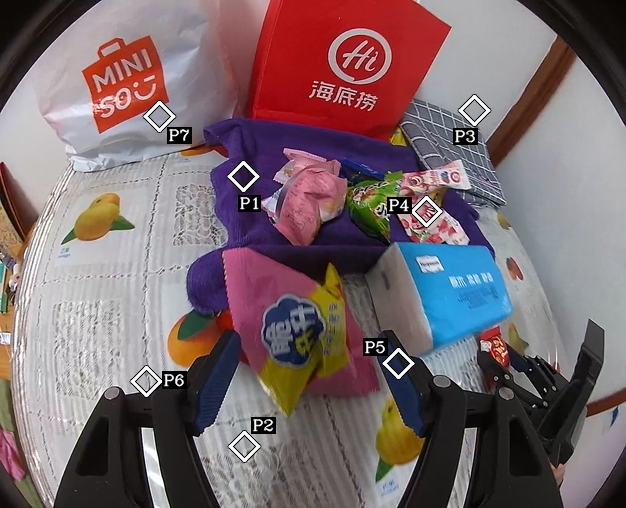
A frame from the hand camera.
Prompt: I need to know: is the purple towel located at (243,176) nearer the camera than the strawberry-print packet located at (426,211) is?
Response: Yes.

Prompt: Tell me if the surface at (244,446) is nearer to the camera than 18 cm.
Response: Yes.

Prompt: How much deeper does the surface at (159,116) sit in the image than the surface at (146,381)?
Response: Around 5.2 cm, I think.

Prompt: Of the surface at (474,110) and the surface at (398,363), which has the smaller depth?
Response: Closer: the surface at (398,363)

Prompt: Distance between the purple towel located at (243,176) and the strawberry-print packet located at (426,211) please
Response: I get 21.3 cm.

